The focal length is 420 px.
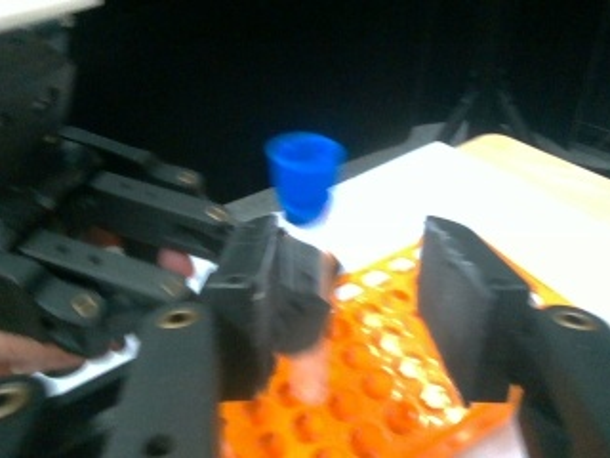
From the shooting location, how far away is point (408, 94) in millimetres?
1352

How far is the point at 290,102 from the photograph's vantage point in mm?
1120

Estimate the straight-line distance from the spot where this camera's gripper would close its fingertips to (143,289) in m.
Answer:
0.055

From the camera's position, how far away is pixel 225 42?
95.4 centimetres

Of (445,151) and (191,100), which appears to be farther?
(191,100)

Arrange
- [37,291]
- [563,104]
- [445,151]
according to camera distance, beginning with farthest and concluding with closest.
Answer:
[563,104]
[445,151]
[37,291]

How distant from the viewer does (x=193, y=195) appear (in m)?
0.159

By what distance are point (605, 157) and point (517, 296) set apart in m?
1.594

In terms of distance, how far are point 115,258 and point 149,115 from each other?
2.970ft

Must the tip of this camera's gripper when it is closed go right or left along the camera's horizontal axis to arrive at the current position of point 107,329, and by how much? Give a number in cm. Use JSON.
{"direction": "left", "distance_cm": 6.3}

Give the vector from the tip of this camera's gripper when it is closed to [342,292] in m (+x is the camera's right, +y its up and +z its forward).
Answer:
(0.017, -0.036, 0.178)

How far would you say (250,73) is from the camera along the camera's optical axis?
1.024m

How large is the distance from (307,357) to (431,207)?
0.325m

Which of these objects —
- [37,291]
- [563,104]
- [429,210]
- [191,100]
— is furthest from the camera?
[563,104]

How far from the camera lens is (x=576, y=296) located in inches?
12.26

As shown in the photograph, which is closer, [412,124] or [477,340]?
[477,340]

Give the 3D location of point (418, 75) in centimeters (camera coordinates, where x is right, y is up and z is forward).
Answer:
(36.7, 49.7, 133.4)

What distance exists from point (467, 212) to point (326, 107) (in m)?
0.859

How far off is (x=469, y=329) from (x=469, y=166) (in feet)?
1.406

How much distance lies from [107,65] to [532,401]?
95.6cm

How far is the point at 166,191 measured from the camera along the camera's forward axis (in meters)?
0.152

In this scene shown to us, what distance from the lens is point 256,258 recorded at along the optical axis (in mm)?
86

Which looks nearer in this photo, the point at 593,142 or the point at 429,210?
the point at 429,210

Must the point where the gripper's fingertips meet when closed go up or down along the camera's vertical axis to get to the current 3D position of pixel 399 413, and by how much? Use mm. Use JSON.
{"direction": "down", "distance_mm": 89}

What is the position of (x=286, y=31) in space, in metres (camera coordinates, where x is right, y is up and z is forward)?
(-0.045, 0.489, 1.024)

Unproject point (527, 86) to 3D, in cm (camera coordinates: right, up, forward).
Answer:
(72.2, 46.2, 133.3)

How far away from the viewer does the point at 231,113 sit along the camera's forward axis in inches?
41.22
